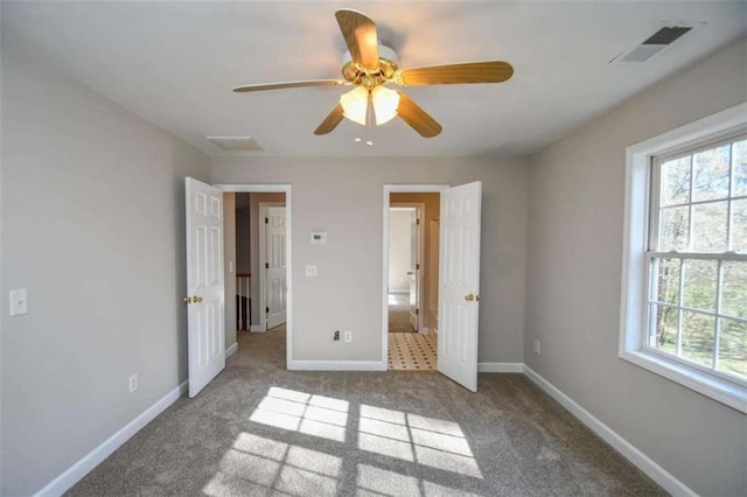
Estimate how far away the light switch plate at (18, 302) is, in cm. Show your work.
Edges: (18, 288), (18, 315)
Real span ≈ 13.1 cm
Span in the image = 315 - 288 = 27 px
Focal length ≈ 310 px
Distance from the camera = focal length * real span / span in the image = 310 * 13.1 / 27 = 150.4 cm
